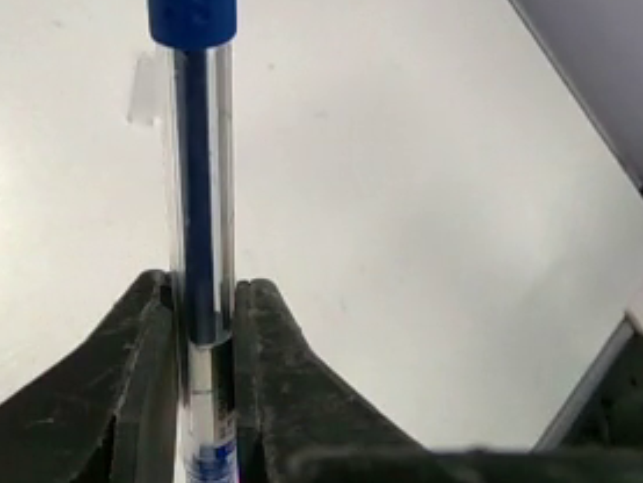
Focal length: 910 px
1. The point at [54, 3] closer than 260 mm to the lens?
no
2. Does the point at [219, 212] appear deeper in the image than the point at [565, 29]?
no
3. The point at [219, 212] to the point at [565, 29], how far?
about 764 mm
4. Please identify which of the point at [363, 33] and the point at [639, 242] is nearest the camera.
the point at [363, 33]
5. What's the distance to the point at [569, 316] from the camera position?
about 648 mm
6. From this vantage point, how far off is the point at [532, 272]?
about 639 mm
